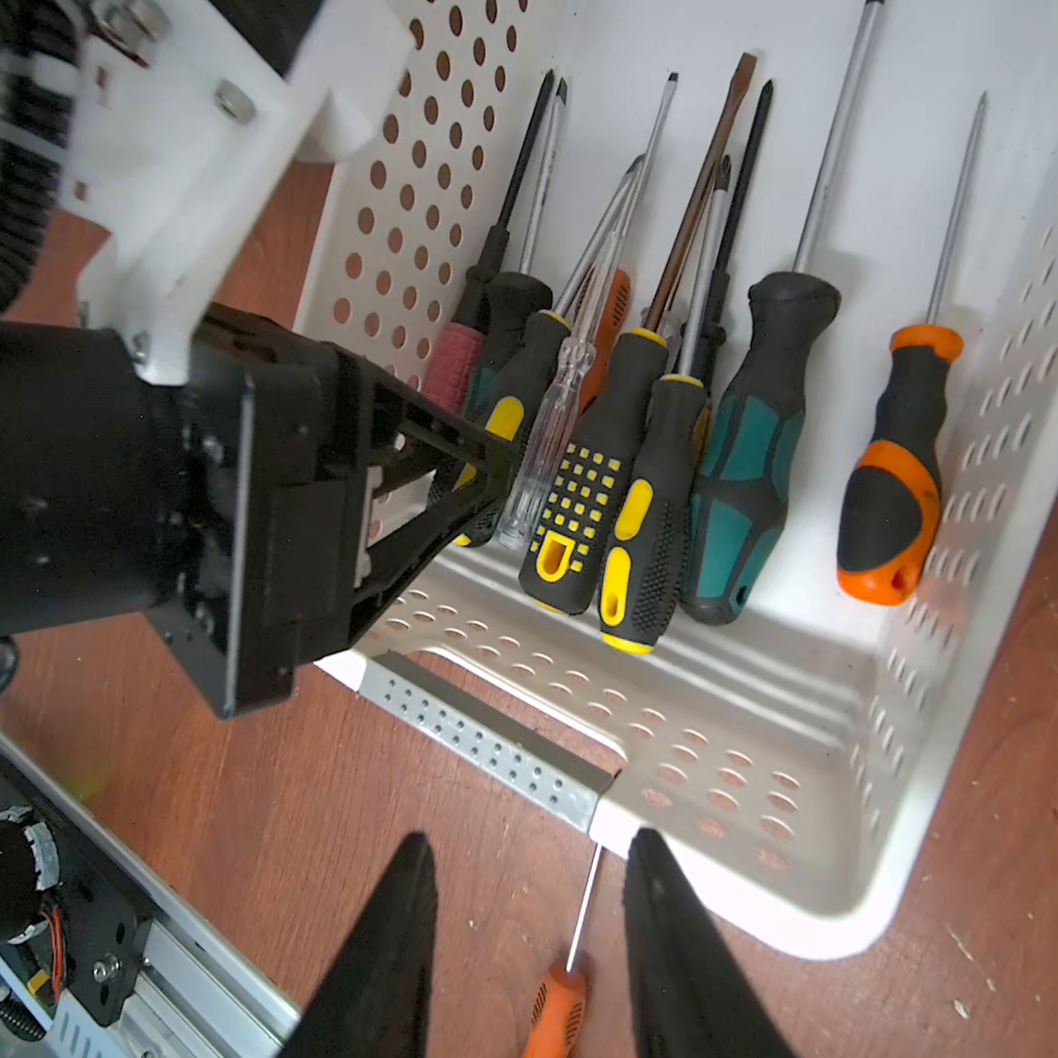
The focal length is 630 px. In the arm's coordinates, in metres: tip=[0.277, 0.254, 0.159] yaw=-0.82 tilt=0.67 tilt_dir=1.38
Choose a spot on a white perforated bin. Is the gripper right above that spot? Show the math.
White perforated bin: at (787, 724)
Going straight down, the gripper lands at: (701, 677)
Offset right in the picture ≈ 0.029 m
Offset up in the picture ≈ -0.013 m
Picture right, in the arm's axes = (cos(yaw), sin(yaw)) = (cos(-0.82), sin(-0.82)) = (0.682, -0.731)
Picture up, in the arm's axes = (-sin(yaw), cos(yaw)) = (0.731, 0.682)
Move = offset right × picture right + offset up × picture up = 0.029 × (0.682, -0.731) + (-0.013) × (0.731, 0.682) = (0.010, -0.030) m
Target = tip + move = (0.277, 0.254) + (0.010, -0.030) = (0.287, 0.224) m
Distance to move = √(0.010² + (-0.030)²) = 0.032 m
Lined up (within 0.02 m)? 0.032 ≥ 0.02, so no
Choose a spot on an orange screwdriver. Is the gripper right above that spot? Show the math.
Orange screwdriver: at (562, 987)
Going straight down, the gripper lands at: (701, 677)
Offset right in the picture ≈ -0.051 m
Offset up in the picture ≈ -0.107 m
Picture right, in the arm's axes = (cos(yaw), sin(yaw)) = (cos(-0.82), sin(-0.82)) = (0.682, -0.731)
Picture up, in the arm's axes = (-sin(yaw), cos(yaw)) = (0.731, 0.682)
Move = offset right × picture right + offset up × picture up = -0.051 × (0.682, -0.731) + (-0.107) × (0.731, 0.682) = (-0.113, -0.036) m
Target = tip + move = (0.277, 0.254) + (-0.113, -0.036) = (0.164, 0.218) m
Distance to move = √((-0.113)² + (-0.036)²) = 0.119 m
Lined up (within 0.02 m)? 0.119 ≥ 0.02, so no
